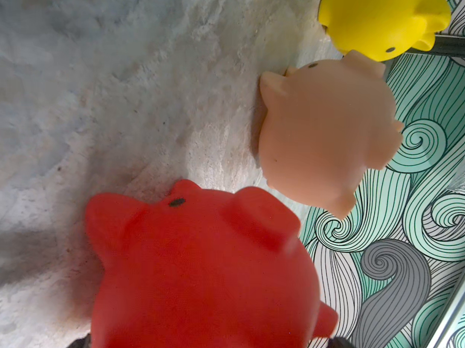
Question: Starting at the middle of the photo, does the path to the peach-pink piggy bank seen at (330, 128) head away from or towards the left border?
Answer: away from

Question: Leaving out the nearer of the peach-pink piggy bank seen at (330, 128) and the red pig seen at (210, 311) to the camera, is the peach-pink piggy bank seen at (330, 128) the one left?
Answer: yes

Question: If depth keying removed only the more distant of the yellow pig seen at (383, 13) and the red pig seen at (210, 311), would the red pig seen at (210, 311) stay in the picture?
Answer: yes

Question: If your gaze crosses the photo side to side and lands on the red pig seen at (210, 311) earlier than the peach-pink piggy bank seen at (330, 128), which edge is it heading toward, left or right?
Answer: right

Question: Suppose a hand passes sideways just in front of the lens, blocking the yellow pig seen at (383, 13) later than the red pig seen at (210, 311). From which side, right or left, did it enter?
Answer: left

